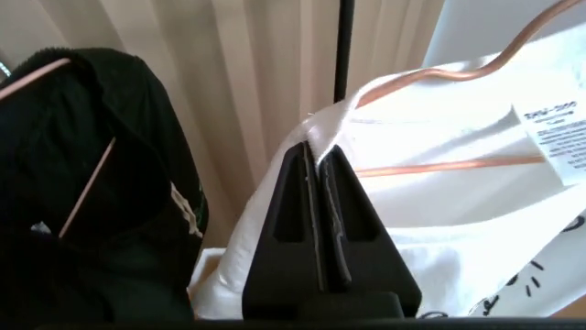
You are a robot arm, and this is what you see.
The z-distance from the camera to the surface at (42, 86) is 30cm.
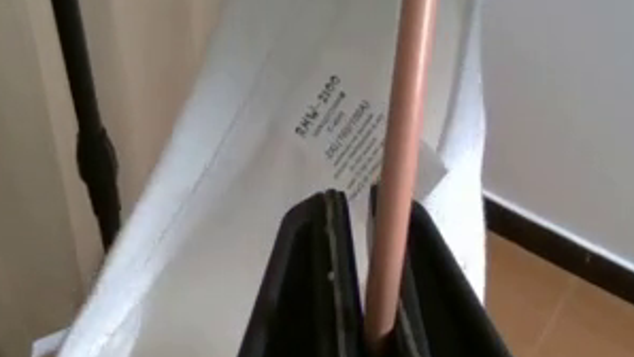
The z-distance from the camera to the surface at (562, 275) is 154cm.
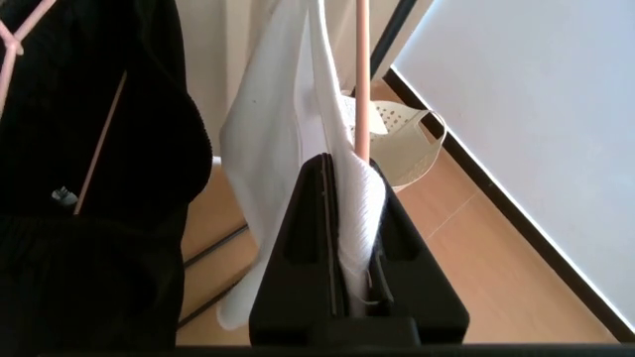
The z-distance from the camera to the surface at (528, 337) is 124cm.
